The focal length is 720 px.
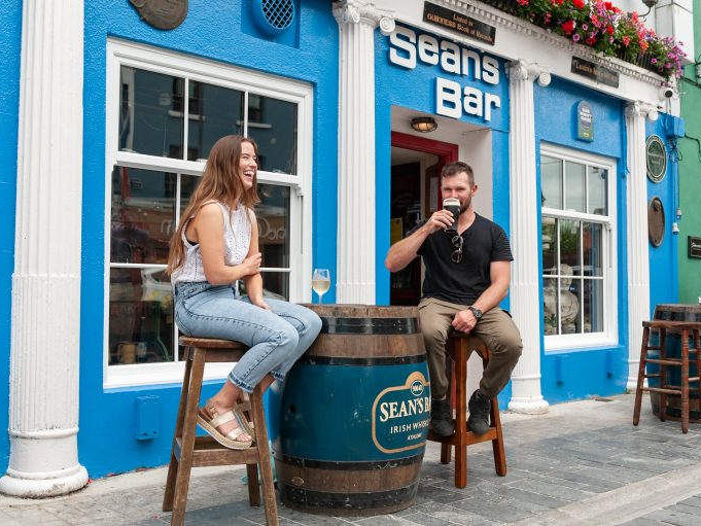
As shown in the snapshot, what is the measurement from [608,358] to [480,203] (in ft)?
7.73

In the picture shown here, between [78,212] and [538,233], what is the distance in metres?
4.39

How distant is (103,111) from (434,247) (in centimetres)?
205

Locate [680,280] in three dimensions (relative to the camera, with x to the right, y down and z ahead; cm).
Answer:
(397, 21, 870)

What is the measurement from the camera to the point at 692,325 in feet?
18.5

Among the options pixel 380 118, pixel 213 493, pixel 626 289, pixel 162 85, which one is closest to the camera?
pixel 213 493

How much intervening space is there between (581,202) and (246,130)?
13.5ft

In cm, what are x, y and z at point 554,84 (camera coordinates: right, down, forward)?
(199, -174, 709)

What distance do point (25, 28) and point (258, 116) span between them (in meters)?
1.58

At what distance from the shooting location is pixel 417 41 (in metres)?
5.82

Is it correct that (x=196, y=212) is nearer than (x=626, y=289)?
Yes

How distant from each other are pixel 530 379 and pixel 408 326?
11.4 feet

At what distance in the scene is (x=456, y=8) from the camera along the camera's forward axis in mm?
5933

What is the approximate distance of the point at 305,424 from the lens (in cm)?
323

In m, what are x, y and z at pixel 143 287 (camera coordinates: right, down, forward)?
(-1.26, 0.15, 4.41)

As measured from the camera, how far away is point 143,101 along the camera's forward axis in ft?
14.3

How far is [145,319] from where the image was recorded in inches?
174

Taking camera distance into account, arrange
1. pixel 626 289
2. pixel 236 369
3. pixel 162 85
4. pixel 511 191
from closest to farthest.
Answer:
pixel 236 369 → pixel 162 85 → pixel 511 191 → pixel 626 289

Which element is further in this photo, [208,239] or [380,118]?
[380,118]

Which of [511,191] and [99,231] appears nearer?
[99,231]

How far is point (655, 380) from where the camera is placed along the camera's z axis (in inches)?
254

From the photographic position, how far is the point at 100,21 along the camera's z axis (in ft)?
13.4

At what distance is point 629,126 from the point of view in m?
7.97
